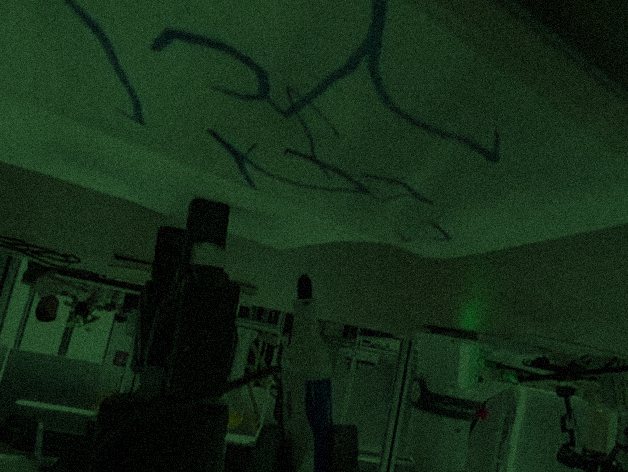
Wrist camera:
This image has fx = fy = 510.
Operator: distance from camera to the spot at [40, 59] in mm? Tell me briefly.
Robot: It's 145 mm away.
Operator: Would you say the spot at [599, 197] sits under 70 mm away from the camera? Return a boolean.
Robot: false
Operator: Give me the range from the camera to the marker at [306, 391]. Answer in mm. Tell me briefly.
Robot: The marker at [306, 391] sits about 139 mm away.
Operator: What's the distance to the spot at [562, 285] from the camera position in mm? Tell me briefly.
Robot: Around 331 mm.
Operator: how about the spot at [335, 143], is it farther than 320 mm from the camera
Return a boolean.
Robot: false
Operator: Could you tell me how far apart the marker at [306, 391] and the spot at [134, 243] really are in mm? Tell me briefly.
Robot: Straight line: 486 mm.
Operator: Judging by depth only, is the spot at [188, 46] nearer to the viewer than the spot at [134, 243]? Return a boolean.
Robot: true
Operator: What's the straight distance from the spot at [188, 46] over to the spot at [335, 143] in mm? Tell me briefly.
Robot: That's roughly 50 mm.
